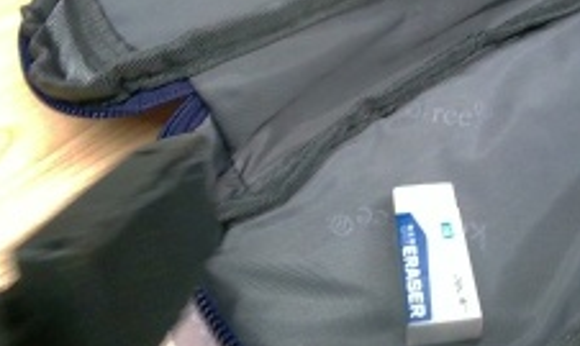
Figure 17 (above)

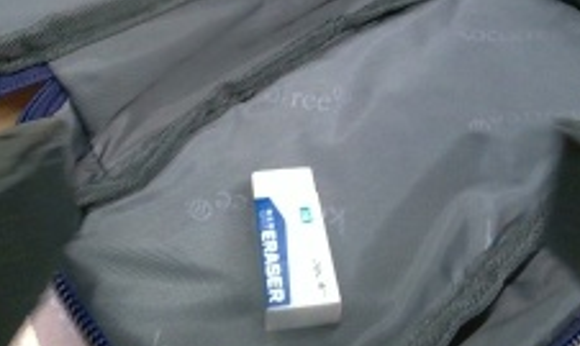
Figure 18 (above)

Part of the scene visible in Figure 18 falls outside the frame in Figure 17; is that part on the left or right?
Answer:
right
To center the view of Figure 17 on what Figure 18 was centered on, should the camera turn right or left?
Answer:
right
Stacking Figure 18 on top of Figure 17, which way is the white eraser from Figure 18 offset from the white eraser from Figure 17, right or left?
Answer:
left
